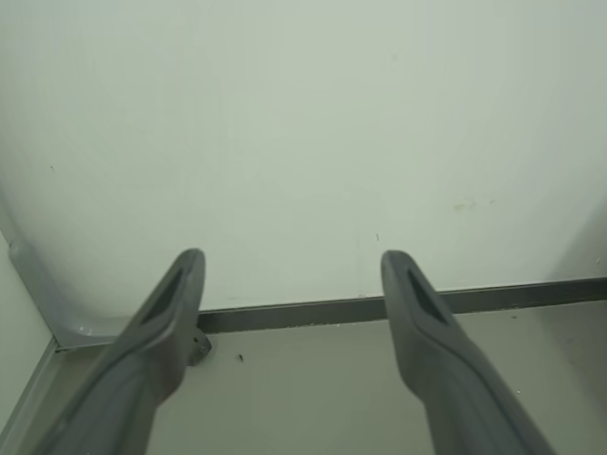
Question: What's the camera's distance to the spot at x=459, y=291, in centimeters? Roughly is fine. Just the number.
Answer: 73

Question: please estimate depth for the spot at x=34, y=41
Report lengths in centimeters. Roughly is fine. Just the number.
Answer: 50

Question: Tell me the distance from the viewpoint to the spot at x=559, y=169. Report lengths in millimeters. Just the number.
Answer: 622

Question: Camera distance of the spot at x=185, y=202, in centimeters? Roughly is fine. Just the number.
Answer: 62

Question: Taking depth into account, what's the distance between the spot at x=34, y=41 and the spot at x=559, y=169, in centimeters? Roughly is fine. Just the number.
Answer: 69

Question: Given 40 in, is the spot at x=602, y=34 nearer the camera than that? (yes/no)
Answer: Yes.

